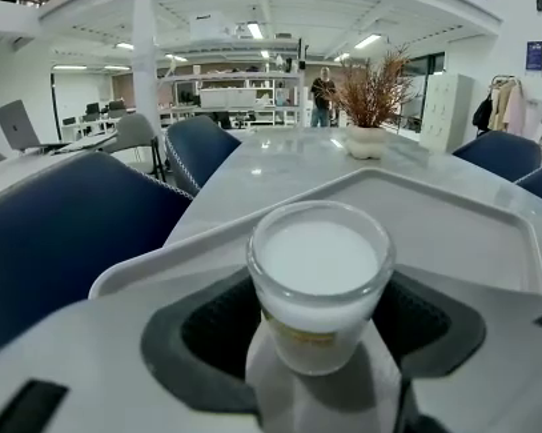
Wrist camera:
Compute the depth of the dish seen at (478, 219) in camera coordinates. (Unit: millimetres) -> Roughly 184 millimetres.
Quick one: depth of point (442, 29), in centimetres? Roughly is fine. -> Roughly 193 centimetres.
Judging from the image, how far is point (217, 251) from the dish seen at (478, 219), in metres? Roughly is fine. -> Roughly 0.32 metres.
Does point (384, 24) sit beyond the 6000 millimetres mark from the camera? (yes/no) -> No.
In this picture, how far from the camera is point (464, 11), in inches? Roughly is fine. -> Roughly 40 inches.
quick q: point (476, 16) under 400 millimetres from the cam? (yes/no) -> No.
